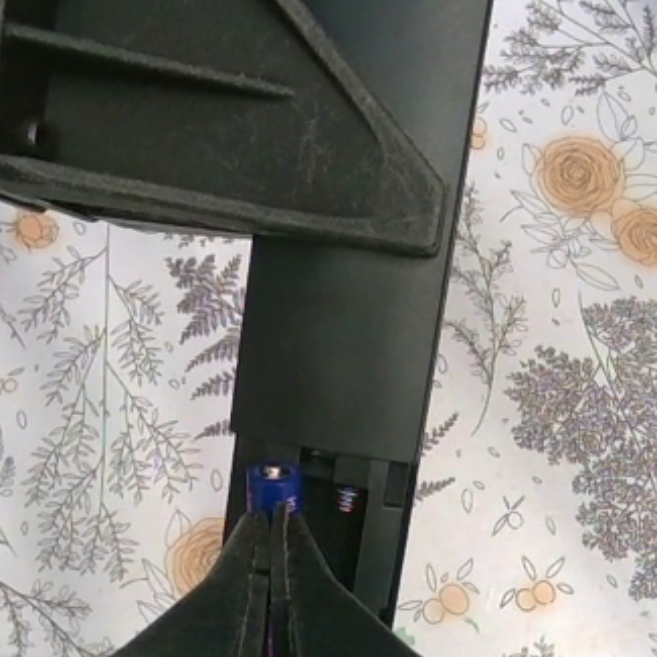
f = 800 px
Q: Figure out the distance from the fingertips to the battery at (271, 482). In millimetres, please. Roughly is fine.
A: 9 mm.
